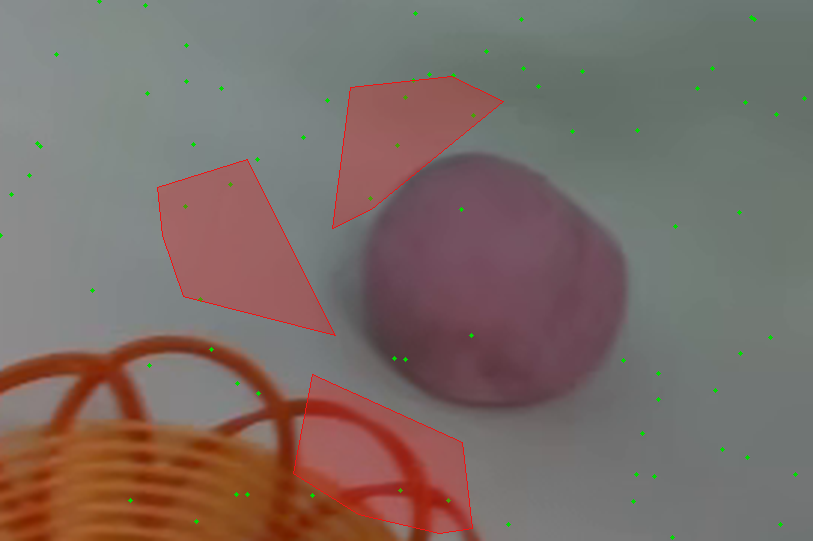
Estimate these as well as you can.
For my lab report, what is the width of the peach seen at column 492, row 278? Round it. Approx. 0.06m.
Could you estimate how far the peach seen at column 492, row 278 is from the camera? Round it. Approx. 0.40m.
